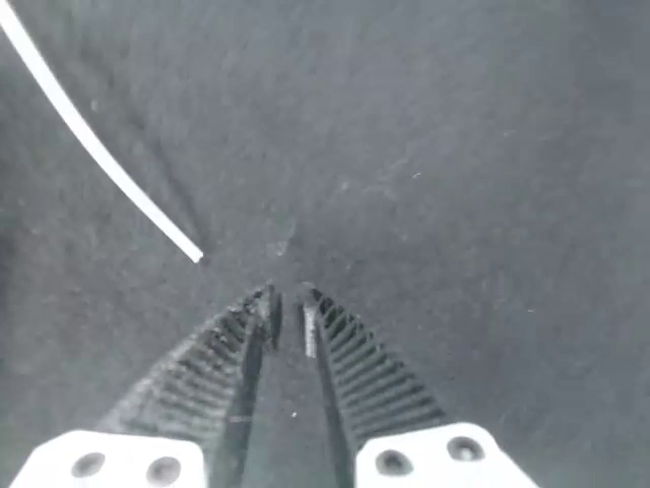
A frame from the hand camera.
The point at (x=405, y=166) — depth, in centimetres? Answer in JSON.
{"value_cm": 14.3}

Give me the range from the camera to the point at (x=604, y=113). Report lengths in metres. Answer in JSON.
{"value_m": 0.150}

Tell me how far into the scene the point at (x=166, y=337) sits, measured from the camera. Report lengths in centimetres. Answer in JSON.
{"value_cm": 14.2}

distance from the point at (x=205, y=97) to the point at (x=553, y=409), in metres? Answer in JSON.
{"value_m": 0.157}

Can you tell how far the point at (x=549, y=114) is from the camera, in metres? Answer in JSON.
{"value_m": 0.147}

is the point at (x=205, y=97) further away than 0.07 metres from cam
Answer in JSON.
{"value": true}

